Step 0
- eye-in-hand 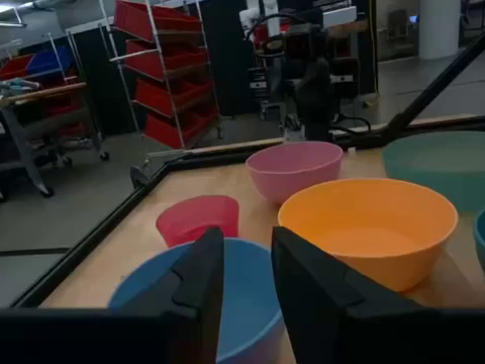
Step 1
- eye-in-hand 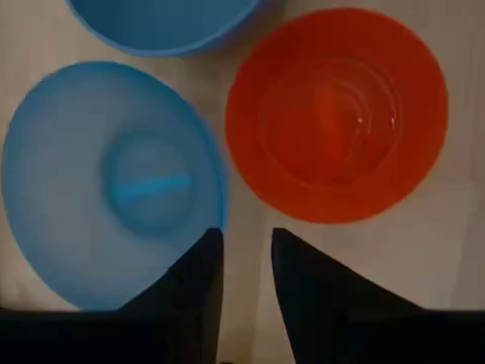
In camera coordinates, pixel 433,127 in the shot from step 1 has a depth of 21.2 centimeters.
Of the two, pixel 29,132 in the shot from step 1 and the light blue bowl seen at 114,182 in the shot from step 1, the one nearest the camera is pixel 29,132 in the shot from step 1.
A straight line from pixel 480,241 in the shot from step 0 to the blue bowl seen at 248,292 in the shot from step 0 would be 20.0 centimeters long.
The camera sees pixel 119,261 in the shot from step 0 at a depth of 46.2 centimeters.
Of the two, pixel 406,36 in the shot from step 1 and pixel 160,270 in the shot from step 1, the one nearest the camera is pixel 406,36 in the shot from step 1.
